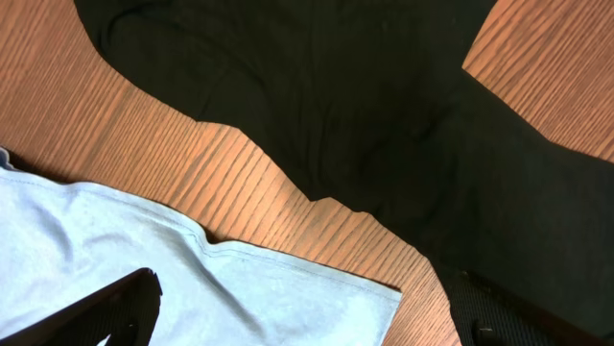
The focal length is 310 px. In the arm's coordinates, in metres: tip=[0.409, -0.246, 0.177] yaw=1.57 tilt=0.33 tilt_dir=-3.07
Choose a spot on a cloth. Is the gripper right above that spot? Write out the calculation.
Cloth: pixel (247, 296)
Spot straight below the gripper: (309, 190)
Error right in the image ≈ -0.057 m
Error up in the image ≈ -0.101 m
Image right, in the arm's axes = (cos(yaw), sin(yaw)) = (cos(1.57), sin(1.57)) = (0.001, 1.000)
Image up, in the arm's axes = (-sin(yaw), cos(yaw)) = (-1.000, 0.001)
Move = error right × image right + error up × image up = -0.057 × (0.001, 1.000) + (-0.101) × (-1.000, 0.001) = (0.101, -0.057) m
Target = tip + move = (0.409, -0.246) + (0.101, -0.057) = (0.510, -0.303) m
Distance to move = √(0.101² + (-0.057)²) = 0.116 m
Lined up (within 0.02 m)? 0.116 ≥ 0.02, so no
